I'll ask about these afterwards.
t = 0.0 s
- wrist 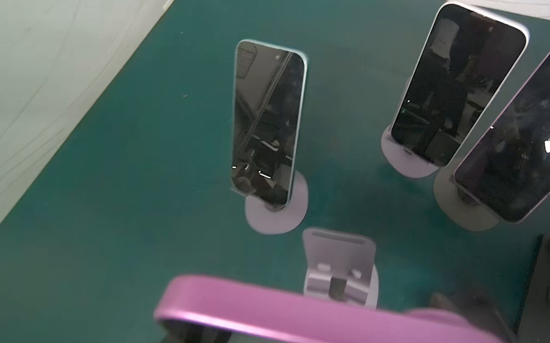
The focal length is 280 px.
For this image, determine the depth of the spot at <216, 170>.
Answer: I'd estimate 412 millimetres.
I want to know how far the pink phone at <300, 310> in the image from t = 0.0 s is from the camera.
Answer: Around 54 millimetres.
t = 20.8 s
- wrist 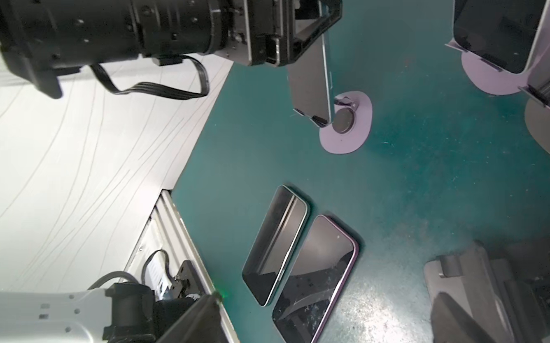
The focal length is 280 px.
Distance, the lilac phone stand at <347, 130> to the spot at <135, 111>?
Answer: It's about 469 millimetres.
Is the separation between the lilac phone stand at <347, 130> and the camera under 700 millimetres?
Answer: Yes
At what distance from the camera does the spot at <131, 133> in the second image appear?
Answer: Close to 640 millimetres.
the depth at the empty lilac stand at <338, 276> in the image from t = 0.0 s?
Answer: 259 millimetres from the camera.
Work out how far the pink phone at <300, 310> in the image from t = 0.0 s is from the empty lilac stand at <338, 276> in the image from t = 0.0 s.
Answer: About 223 millimetres apart.
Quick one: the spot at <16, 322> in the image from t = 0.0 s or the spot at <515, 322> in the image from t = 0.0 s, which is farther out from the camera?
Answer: The spot at <16, 322> in the image from t = 0.0 s lies farther out.
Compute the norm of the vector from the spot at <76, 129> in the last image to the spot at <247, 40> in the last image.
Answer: Around 532 millimetres.
